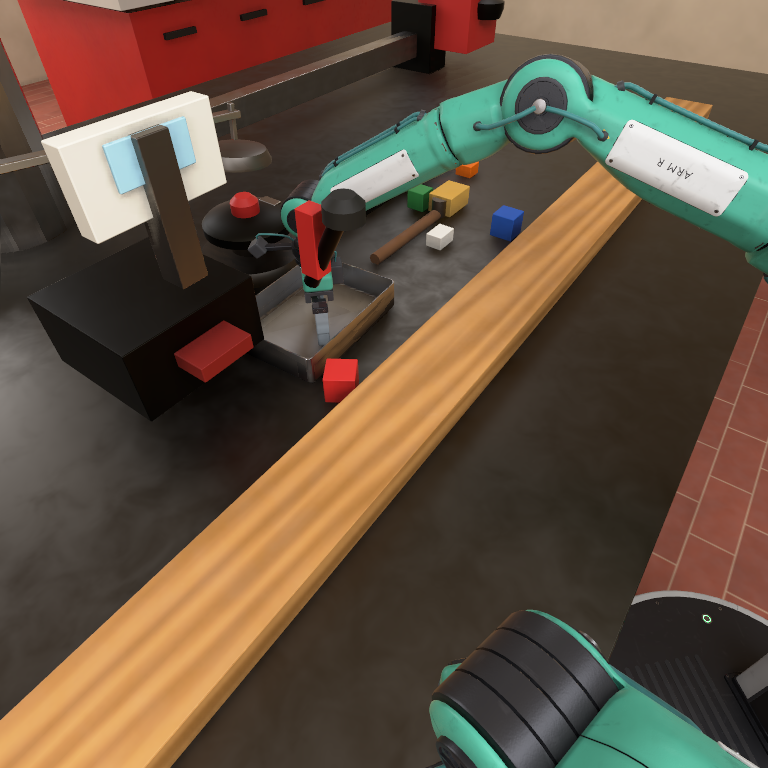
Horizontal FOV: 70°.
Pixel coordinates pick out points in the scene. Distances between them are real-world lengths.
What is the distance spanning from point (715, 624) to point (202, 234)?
142.2 cm

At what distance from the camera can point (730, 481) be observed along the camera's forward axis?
5.815 ft

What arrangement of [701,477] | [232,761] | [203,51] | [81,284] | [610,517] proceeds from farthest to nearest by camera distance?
[203,51] > [701,477] > [81,284] > [610,517] > [232,761]

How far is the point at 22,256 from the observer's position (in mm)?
1178

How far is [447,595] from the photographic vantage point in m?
0.64

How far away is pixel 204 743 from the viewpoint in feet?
1.75

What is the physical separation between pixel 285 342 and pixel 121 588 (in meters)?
0.47

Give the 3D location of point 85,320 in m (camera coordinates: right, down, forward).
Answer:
(-0.395, -0.084, 0.722)

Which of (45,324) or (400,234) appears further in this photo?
(400,234)

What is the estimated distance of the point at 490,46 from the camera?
2.40 meters

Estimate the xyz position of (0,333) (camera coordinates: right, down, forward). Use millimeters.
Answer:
(-695, -92, 989)

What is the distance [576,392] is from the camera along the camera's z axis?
0.87 m

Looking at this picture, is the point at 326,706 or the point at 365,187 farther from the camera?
the point at 365,187

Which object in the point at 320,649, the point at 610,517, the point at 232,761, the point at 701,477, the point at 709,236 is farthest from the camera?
the point at 701,477

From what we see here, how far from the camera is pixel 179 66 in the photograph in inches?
115.15

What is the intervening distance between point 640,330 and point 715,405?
129.2cm

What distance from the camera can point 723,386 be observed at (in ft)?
6.84

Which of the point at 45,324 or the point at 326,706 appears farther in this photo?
the point at 45,324

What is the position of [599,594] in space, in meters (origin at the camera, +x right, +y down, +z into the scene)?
(0.252, 0.246, 0.637)

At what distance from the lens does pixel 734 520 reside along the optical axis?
5.478 feet

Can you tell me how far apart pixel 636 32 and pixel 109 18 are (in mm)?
3461

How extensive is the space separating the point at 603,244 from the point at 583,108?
2.118 ft

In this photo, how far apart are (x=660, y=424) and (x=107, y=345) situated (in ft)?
2.58
